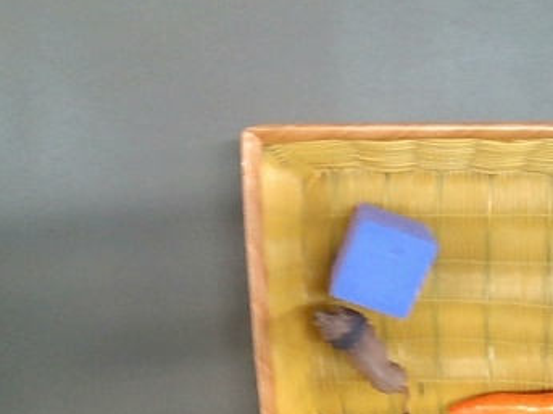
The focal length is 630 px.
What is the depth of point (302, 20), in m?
0.48
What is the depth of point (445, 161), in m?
0.47
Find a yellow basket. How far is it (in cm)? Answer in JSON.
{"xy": [531, 205], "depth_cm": 49.9}
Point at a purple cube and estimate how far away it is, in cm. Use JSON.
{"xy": [387, 253], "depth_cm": 44.7}
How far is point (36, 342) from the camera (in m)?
0.55
